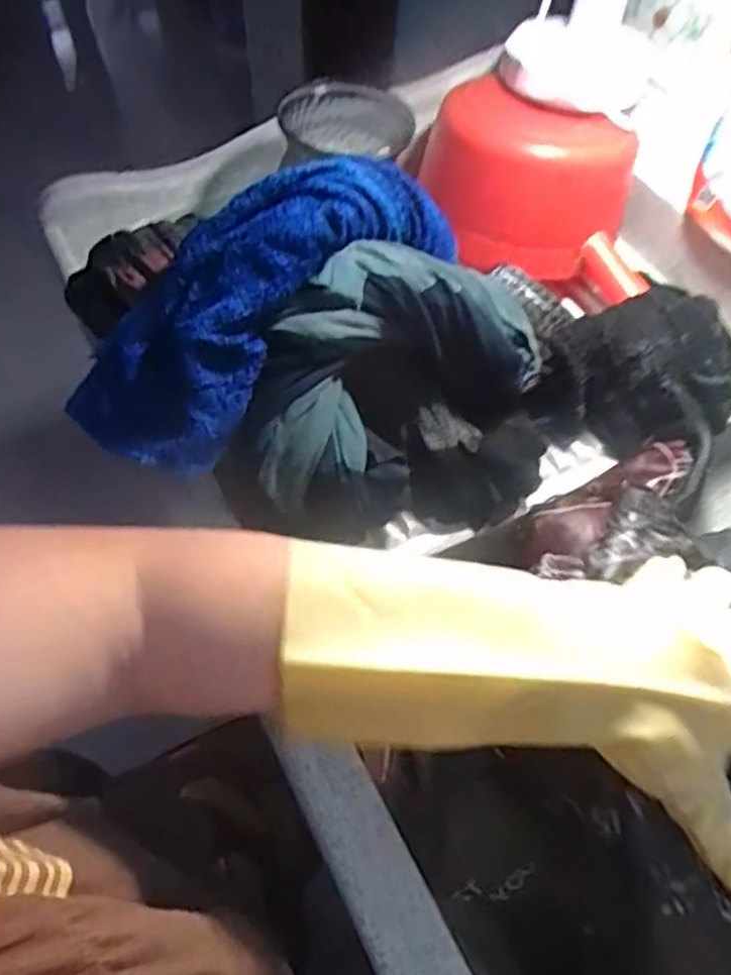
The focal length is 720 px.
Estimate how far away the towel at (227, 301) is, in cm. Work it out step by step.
Edges: (96, 441), (408, 175)
True span ~ 23.7 cm
Span in pixels = sqrt((408 - 96)**2 + (441 - 175)**2) = 410 px
Distance = focal length * true span / span in pixels = 720 * 23.7 / 410 = 41.6 cm
